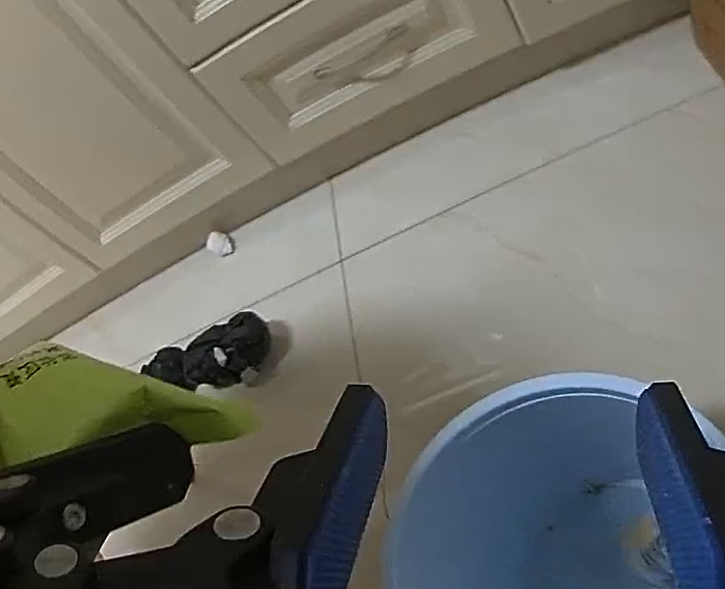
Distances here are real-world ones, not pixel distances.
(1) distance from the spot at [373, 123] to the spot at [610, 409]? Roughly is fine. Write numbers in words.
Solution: six hundred eleven millimetres
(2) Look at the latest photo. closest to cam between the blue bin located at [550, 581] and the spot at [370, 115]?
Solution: the blue bin located at [550, 581]
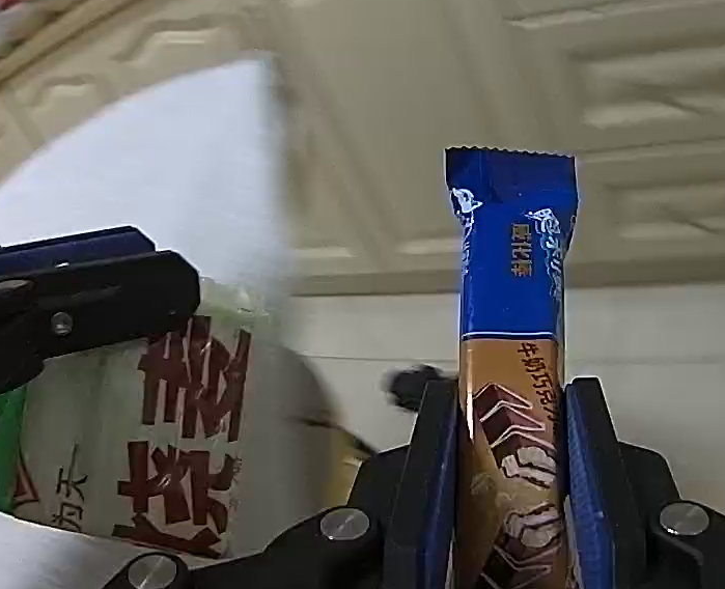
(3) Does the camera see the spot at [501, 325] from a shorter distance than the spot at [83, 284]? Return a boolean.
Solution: true
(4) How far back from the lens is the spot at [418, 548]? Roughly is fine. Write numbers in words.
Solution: seventy-seven millimetres
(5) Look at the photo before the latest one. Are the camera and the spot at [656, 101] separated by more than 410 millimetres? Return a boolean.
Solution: true
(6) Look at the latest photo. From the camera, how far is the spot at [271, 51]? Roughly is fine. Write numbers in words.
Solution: nine hundred twenty-five millimetres
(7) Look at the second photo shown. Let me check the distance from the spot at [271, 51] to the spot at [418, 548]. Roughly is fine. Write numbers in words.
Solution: nine hundred forty-nine millimetres
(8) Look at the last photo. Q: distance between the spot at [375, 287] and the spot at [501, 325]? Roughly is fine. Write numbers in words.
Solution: one thousand one hundred sixty-eight millimetres
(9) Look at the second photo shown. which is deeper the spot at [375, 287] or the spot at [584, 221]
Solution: the spot at [375, 287]
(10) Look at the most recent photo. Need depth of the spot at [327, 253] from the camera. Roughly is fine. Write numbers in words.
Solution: one thousand two hundred fifty millimetres
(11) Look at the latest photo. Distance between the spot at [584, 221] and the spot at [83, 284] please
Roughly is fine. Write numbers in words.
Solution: nine hundred five millimetres
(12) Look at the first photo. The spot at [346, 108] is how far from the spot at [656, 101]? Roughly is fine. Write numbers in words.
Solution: four hundred twenty-two millimetres
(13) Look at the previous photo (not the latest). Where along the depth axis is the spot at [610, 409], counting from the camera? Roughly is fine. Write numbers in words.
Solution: four hundred four millimetres
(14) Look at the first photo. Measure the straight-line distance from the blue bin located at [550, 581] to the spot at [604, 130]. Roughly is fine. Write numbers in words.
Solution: five hundred sixty-three millimetres
